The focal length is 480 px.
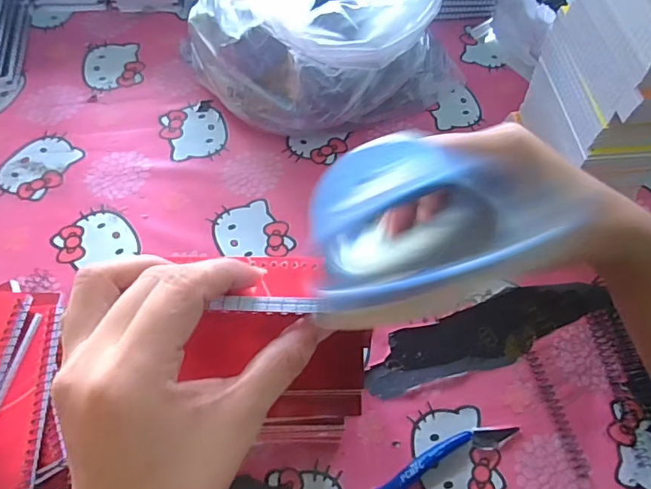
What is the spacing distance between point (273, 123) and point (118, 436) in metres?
0.409

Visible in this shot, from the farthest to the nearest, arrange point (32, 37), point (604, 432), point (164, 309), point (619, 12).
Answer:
point (32, 37)
point (604, 432)
point (619, 12)
point (164, 309)

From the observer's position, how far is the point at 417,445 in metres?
0.432

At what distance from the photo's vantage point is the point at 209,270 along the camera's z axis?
194 millimetres

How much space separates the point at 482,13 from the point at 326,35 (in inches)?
13.51

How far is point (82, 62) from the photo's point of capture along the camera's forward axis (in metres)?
0.636

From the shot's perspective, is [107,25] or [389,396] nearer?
[389,396]

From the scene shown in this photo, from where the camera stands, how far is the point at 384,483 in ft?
1.372

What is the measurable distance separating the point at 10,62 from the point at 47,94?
6.2 cm

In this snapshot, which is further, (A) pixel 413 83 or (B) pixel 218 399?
(A) pixel 413 83

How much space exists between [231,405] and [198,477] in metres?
0.026

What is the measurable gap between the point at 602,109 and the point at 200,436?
0.380 m

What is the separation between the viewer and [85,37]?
656 millimetres

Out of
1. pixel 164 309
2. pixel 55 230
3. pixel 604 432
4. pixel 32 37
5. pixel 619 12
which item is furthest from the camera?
pixel 32 37

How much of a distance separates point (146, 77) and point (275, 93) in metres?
0.226

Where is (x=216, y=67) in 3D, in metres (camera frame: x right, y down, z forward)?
(-0.116, -0.194, 0.525)

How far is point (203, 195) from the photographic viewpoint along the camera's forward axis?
0.555 metres

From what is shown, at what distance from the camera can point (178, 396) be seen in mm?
182

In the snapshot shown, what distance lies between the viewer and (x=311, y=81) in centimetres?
47.3

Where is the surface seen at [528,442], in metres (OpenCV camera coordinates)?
(0.184, 0.177, 0.425)

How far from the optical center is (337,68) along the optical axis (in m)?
0.465

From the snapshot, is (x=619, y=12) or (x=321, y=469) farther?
(x=321, y=469)

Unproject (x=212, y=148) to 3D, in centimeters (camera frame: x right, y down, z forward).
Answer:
(-13.0, -11.5, 57.8)
